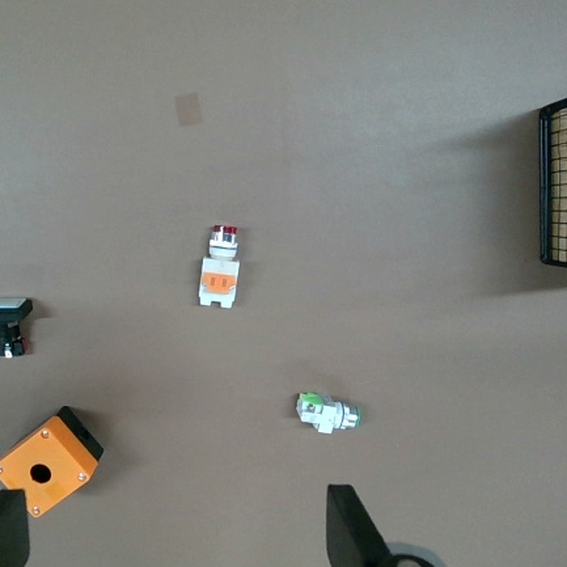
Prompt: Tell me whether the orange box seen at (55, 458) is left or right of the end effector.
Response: Looks like left.

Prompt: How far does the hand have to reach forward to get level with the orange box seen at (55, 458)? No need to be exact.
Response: Still 34 centimeters.

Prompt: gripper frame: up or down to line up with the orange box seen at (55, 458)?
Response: It's down.

